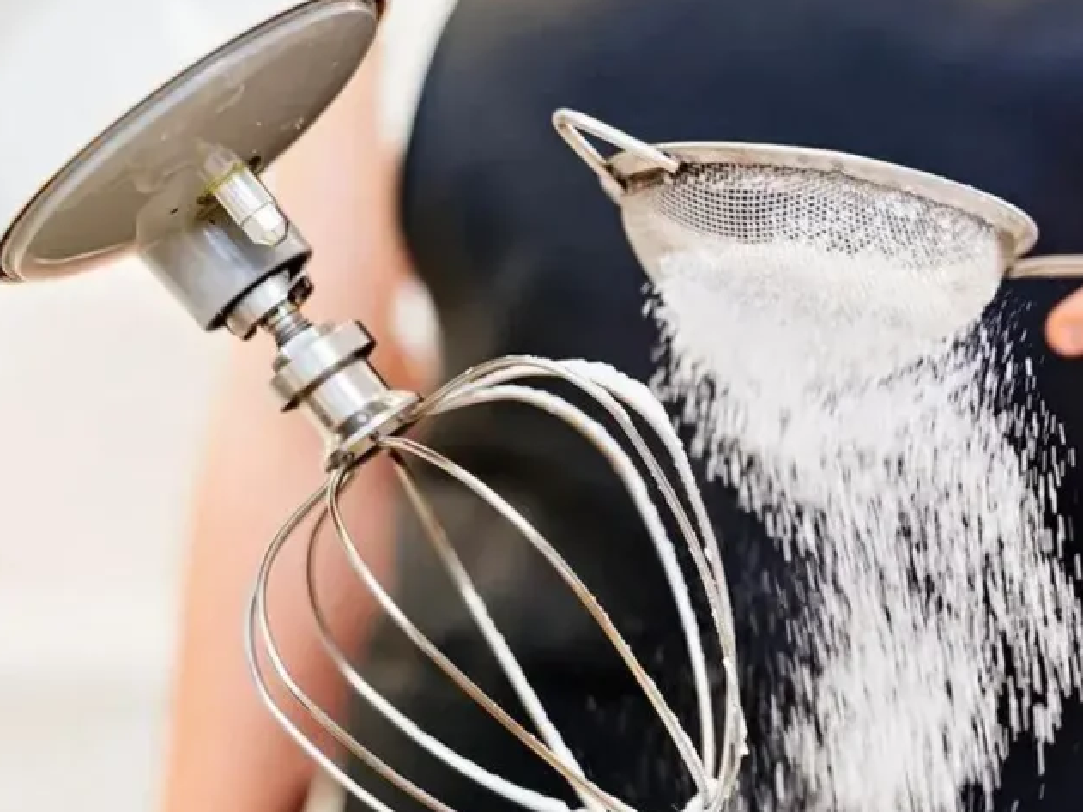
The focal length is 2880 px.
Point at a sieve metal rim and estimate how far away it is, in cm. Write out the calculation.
Position in the image: (747, 155)
Edge pixels: (553, 127), (1035, 222)
Span in the image = sqrt((1035 - 553)**2 + (222 - 127)**2) = 491 px
Actual span ~ 10.1 cm
Distance from the camera = focal length * actual span / span in the image = 2880 * 10.1 / 491 = 59.2 cm
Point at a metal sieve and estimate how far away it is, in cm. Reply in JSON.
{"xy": [805, 206], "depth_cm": 60.0}
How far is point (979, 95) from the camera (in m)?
0.707
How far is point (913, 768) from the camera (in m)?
0.676
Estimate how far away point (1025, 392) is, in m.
0.678
